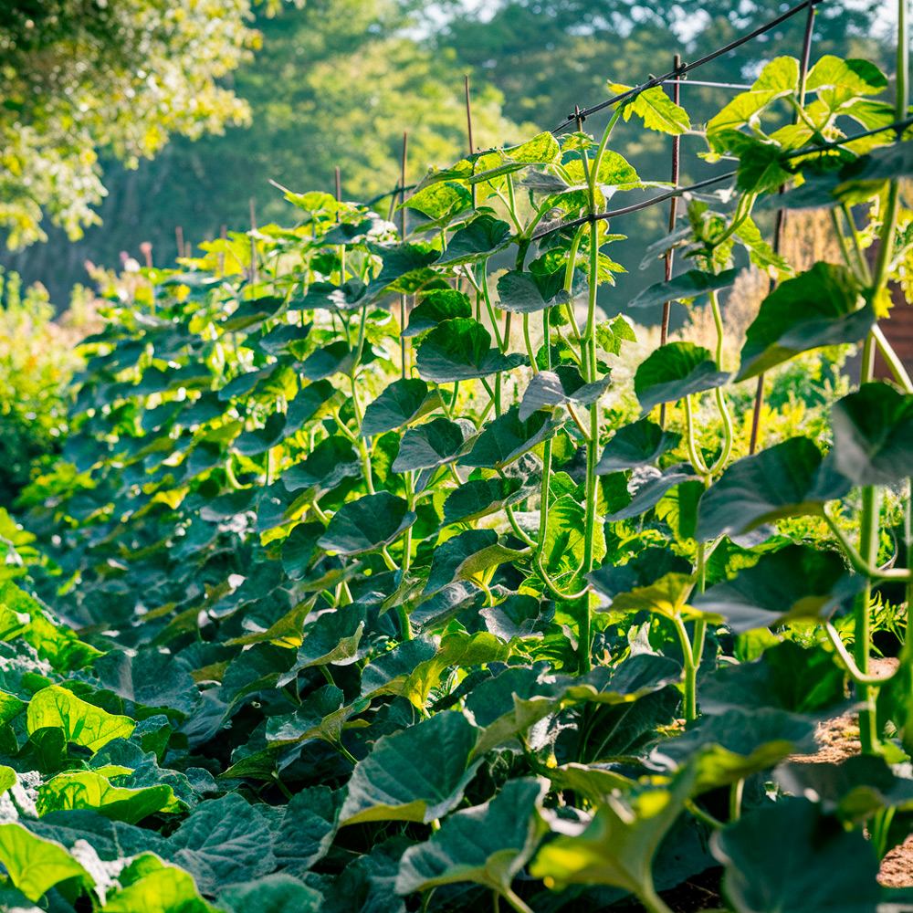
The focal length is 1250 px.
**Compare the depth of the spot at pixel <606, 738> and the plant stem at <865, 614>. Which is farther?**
spot at pixel <606, 738>

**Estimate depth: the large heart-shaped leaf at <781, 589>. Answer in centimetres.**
187

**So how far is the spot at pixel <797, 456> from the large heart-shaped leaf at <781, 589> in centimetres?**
20

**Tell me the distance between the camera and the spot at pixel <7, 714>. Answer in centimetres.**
270

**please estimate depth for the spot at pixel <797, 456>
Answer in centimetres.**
189

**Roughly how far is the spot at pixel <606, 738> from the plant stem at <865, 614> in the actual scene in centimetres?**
60

